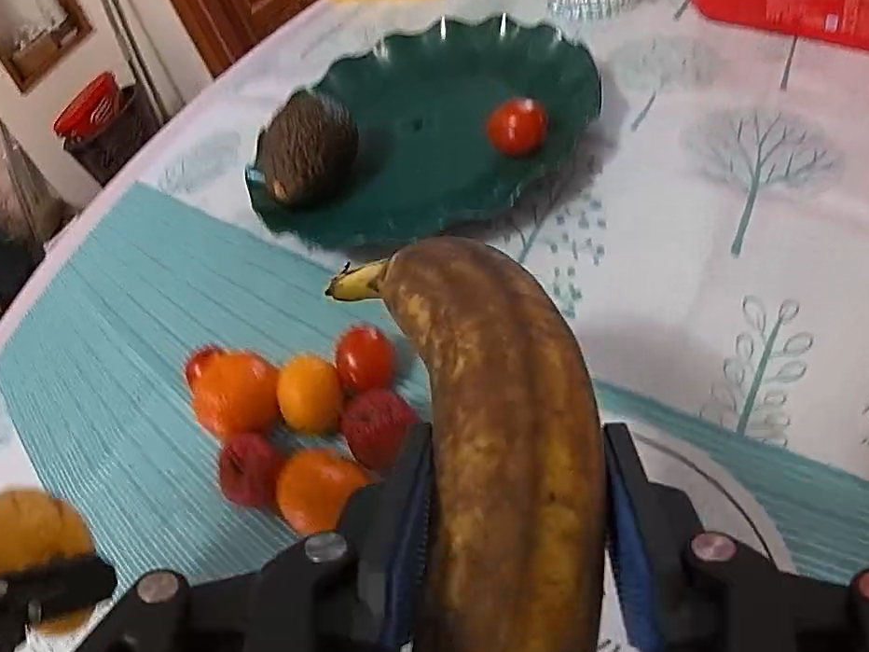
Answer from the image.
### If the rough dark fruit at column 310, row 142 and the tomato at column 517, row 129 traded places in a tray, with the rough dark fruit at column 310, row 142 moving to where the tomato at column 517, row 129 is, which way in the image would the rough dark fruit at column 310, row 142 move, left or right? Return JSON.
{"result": "right"}

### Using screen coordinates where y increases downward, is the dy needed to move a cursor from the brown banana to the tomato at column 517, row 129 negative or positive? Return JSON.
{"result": "negative"}

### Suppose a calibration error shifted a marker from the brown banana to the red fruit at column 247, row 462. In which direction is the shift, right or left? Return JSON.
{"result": "left"}

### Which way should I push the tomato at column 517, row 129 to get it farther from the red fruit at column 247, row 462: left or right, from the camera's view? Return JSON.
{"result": "right"}

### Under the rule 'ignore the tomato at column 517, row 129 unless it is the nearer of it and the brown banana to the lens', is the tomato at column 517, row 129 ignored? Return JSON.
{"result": "yes"}

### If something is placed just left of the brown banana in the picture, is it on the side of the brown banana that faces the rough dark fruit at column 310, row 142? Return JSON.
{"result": "yes"}

